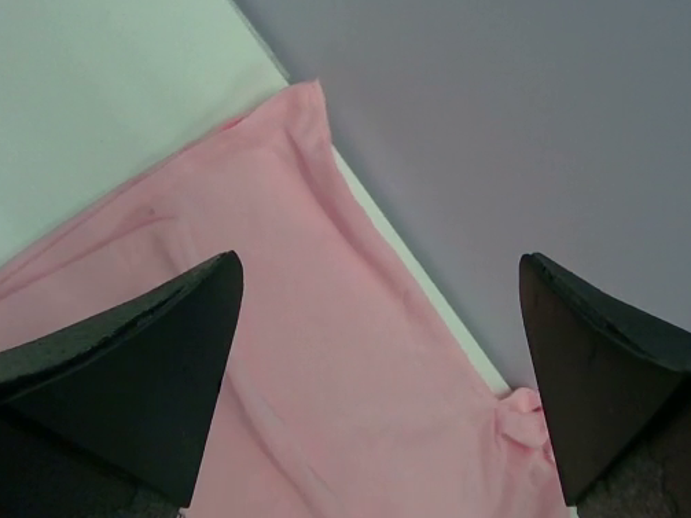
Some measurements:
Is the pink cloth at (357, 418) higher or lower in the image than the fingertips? The pink cloth at (357, 418) is lower in the image.
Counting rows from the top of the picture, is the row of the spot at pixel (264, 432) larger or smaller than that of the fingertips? The row number is larger for the spot at pixel (264, 432).
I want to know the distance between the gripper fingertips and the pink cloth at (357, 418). About 12.1 in from the pink cloth at (357, 418).
